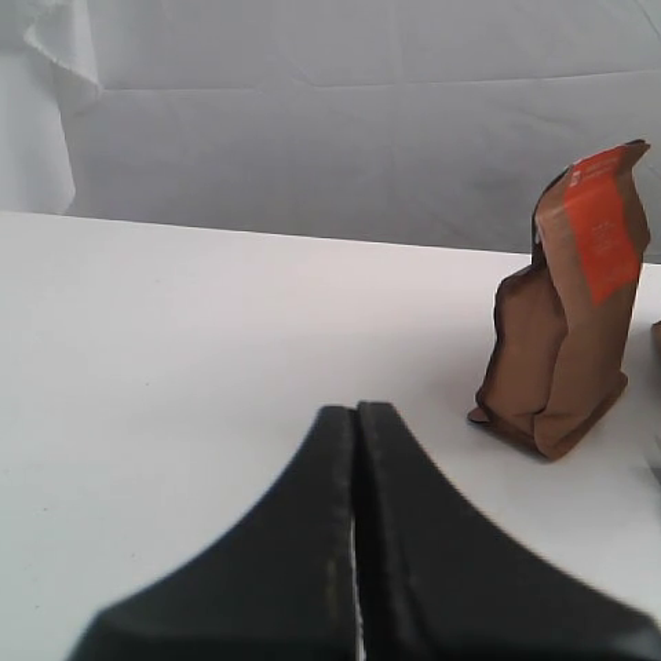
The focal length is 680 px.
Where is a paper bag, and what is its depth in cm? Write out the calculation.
Pixel: (562, 313)
Edge pixels: (537, 447), (602, 153)
Apparent size = √((602 - 537)² + (447 - 153)²) = 301 px
Actual size ≈ 17.2 cm
Depth = focal length · actual size / apparent size = 680 · 17.2 / 301 = 38.9 cm
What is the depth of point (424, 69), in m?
0.785
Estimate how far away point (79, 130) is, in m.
0.870
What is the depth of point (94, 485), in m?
0.378
